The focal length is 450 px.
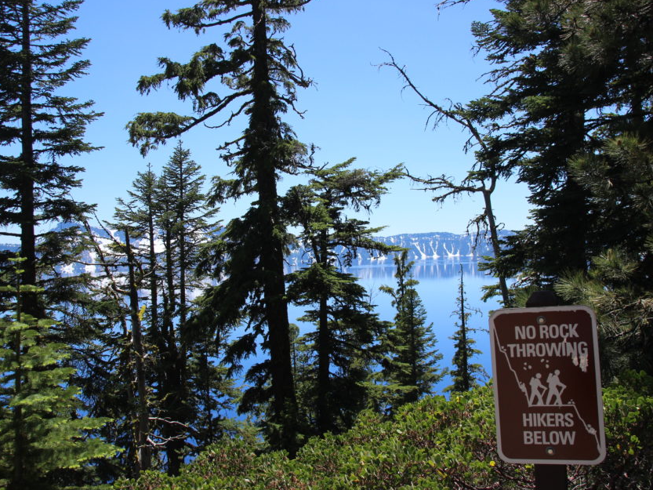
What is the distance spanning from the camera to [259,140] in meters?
12.5

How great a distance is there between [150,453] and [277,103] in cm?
982

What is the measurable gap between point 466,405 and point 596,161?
3.24 m

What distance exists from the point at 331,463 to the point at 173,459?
15525mm

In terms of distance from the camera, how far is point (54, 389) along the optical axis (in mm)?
5913

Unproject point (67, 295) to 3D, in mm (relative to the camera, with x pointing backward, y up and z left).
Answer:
(-14037, -1572, 8144)

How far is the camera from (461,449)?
163 inches

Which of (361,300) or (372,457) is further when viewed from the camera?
(361,300)

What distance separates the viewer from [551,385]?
194 cm

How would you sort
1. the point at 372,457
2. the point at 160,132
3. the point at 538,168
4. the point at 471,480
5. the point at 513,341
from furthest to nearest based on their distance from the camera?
the point at 160,132 → the point at 538,168 → the point at 372,457 → the point at 471,480 → the point at 513,341

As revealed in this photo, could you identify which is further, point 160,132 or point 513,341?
point 160,132

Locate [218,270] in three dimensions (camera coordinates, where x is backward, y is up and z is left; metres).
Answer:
(-14.08, -0.81, 3.41)

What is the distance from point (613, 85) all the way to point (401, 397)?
19.5 m

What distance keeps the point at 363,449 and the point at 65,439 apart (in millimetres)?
3908

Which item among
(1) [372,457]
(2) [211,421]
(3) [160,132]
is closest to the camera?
(1) [372,457]

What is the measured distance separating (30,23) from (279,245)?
10183 millimetres

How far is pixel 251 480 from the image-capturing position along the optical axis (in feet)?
18.5

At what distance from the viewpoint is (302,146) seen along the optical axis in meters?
12.1

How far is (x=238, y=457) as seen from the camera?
701 centimetres

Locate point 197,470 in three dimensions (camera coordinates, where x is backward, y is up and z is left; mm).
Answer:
(-7060, -3530, 2019)

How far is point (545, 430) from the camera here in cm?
194

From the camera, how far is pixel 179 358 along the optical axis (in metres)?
17.8

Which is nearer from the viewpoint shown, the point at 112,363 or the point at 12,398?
the point at 12,398
